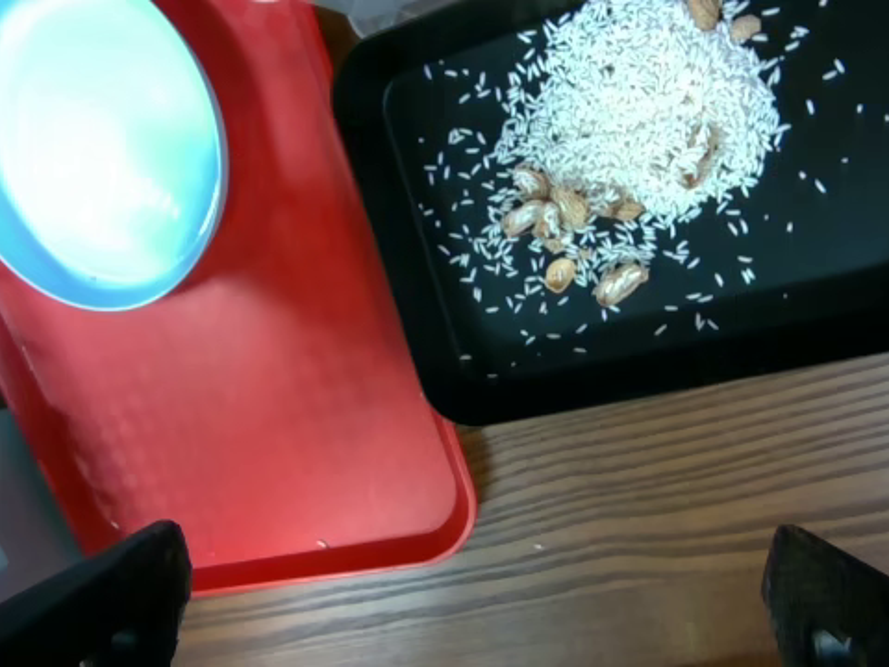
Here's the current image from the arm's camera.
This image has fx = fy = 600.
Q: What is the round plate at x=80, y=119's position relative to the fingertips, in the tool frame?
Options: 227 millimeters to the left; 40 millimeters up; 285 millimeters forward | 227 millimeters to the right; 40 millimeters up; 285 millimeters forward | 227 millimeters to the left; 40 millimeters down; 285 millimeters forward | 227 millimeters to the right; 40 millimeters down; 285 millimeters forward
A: 227 millimeters to the left; 40 millimeters up; 285 millimeters forward
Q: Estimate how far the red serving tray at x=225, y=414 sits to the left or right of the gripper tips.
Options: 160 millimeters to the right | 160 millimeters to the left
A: 160 millimeters to the left
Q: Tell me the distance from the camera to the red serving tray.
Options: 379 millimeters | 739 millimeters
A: 379 millimeters
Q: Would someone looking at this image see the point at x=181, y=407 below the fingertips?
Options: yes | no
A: no
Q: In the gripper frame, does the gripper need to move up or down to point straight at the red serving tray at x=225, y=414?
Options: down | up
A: down
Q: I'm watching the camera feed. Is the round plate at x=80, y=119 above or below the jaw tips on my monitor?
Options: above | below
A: above
